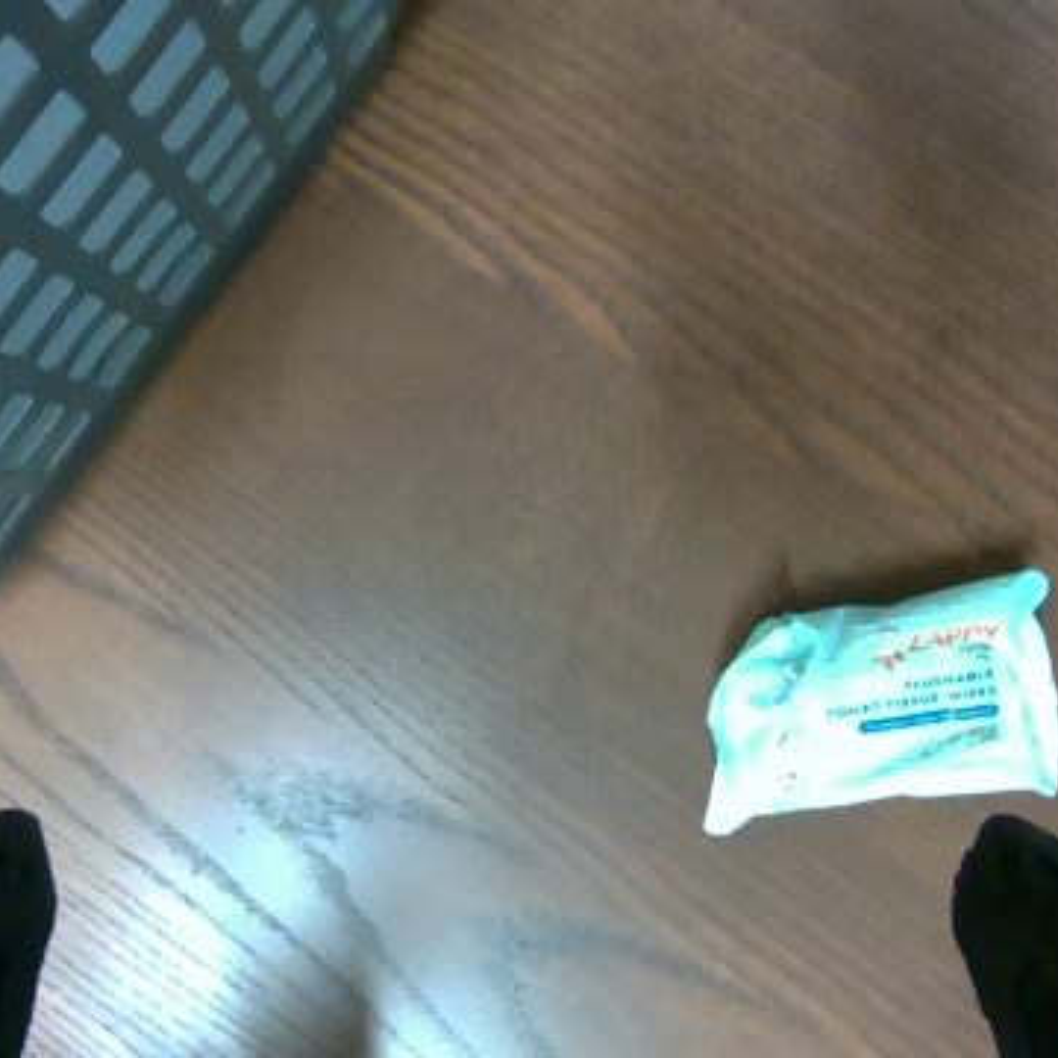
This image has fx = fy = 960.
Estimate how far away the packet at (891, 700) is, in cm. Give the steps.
Physical size ~ 11.5 cm
Endpoints: (709, 722), (1051, 681)
Size in the image = sqrt((1051 - 709)**2 + (722 - 681)**2) = 344 px
Depth = focal length * physical size / size in the image = 960 * 11.5 / 344 = 32.1 cm
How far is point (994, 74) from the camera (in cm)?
37.1
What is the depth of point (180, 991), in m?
0.369
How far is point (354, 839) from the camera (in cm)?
36.9
